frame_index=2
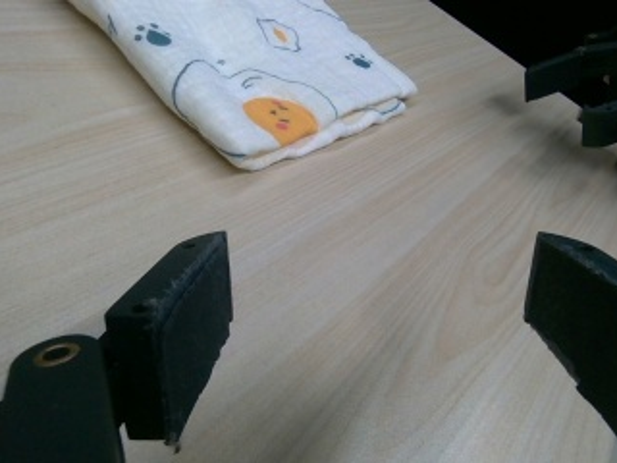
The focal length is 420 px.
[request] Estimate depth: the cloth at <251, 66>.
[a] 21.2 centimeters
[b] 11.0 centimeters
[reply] [a] 21.2 centimeters
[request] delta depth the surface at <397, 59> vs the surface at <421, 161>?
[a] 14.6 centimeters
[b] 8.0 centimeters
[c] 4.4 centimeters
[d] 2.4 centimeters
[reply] [b] 8.0 centimeters
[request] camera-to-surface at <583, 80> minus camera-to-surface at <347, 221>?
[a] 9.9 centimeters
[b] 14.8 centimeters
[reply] [a] 9.9 centimeters
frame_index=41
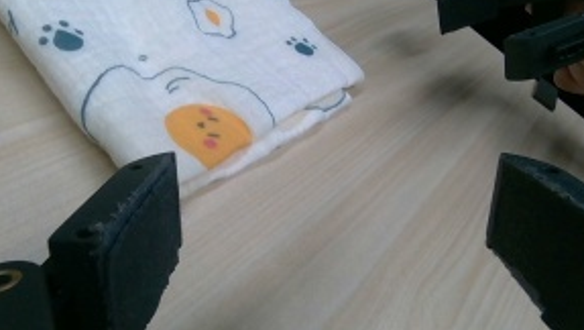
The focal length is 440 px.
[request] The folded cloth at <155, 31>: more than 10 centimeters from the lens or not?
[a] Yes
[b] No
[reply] [a] Yes
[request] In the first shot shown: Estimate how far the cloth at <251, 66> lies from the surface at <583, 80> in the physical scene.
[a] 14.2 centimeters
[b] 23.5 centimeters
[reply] [b] 23.5 centimeters
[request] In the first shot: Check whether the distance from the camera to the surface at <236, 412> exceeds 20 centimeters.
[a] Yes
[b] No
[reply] [b] No
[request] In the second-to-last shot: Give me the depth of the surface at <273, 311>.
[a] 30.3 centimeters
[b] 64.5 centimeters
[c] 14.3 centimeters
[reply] [c] 14.3 centimeters
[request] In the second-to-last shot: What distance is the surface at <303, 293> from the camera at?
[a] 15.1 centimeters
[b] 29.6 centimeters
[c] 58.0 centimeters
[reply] [a] 15.1 centimeters
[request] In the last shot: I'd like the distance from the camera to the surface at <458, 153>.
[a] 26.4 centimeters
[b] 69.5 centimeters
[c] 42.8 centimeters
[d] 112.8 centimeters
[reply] [a] 26.4 centimeters
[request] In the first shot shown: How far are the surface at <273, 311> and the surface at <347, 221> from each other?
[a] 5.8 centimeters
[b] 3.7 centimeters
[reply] [a] 5.8 centimeters
